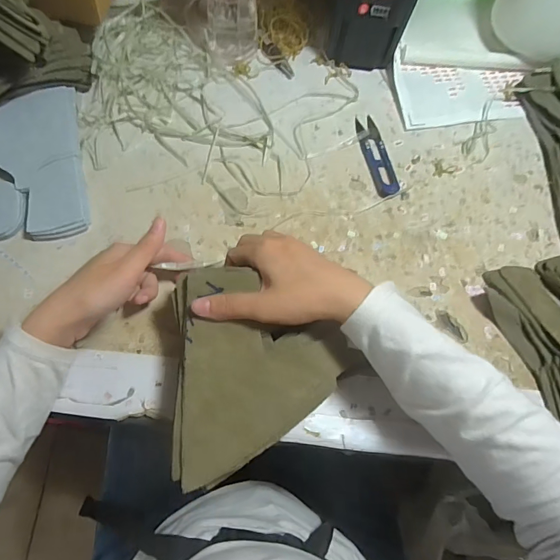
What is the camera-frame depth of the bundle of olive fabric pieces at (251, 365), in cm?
30.6
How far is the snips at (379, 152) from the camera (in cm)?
42.9
